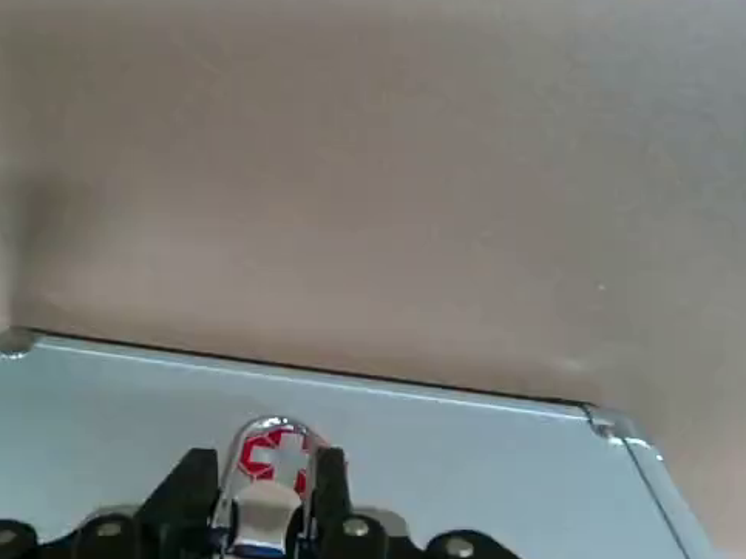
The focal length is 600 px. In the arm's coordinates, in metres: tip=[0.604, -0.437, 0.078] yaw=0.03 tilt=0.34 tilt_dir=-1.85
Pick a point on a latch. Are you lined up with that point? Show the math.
Latch: pixel (272, 464)
Spot straight below the gripper: (264, 479)
Error right in the image ≈ 0.000 m
Error up in the image ≈ -0.008 m (as if seen from straight overhead; perspective puts the point's pixel above the landing spot)
Image right, in the arm's axes = (cos(yaw), sin(yaw)) = (cos(0.03), sin(0.03)) = (1.000, 0.030)
Image up, in the arm's axes = (-sin(yaw), cos(yaw)) = (-0.030, 1.000)
Move = error right × image right + error up × image up = 0.000 × (1.000, 0.030) + (-0.008) × (-0.030, 1.000) = (0.000, -0.008) m
New position = tip + move = (0.604, -0.437) + (0.000, -0.008) = (0.604, -0.445) m
Distance to move = √(0.000² + (-0.008)²) = 0.008 m
Lined up (within 0.02 m)? 0.008 < 0.02, so yes
